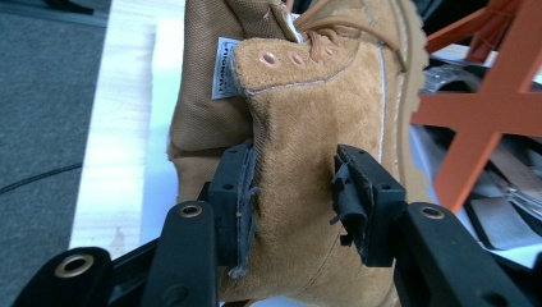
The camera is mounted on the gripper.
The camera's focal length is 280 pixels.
[INFO] nearer the camera, the spot at (514, 120) or the spot at (274, 55): The spot at (274, 55).
[INFO] larger camera distance the spot at (174, 218) or the spot at (257, 91): The spot at (257, 91).
[INFO] the spot at (453, 91) camera depth: 313mm.
